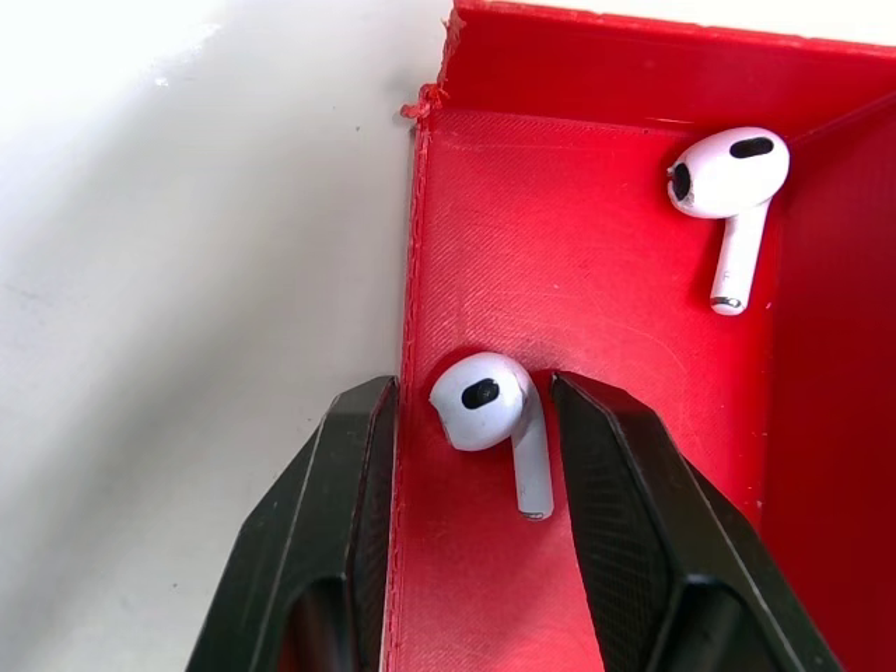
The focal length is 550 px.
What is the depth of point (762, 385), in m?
0.107
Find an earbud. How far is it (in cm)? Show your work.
Position in the image: (725, 178)
Edges: (671, 199), (762, 227)
Apparent span = √((762 - 671)² + (227 - 199)²) = 95 px
Actual span ≈ 1.8 cm
Distance from the camera = focal length · actual span / apparent span = 550 · 1.8 / 95 = 10.4 cm
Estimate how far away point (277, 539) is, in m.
0.060
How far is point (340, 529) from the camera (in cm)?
6.0
